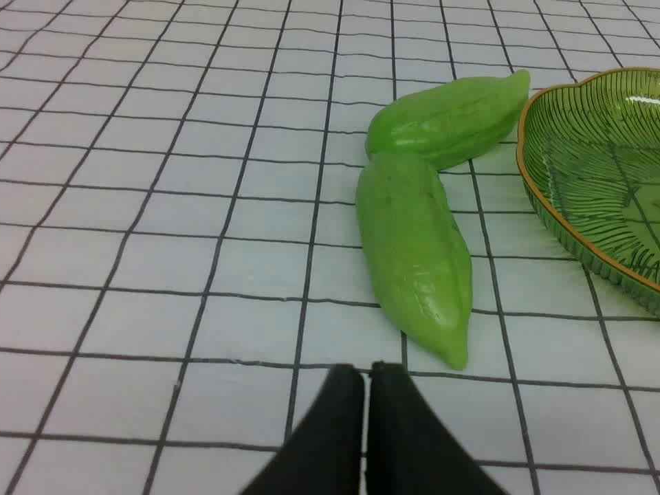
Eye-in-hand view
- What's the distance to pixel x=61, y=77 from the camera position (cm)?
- 44.2 cm
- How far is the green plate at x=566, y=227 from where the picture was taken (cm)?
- 29.5 cm
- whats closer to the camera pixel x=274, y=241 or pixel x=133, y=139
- pixel x=274, y=241
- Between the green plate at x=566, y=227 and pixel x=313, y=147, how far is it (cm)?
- 16.9 cm
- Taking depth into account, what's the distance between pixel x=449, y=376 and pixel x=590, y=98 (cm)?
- 23.7 cm
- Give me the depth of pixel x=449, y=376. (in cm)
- 27.0 cm
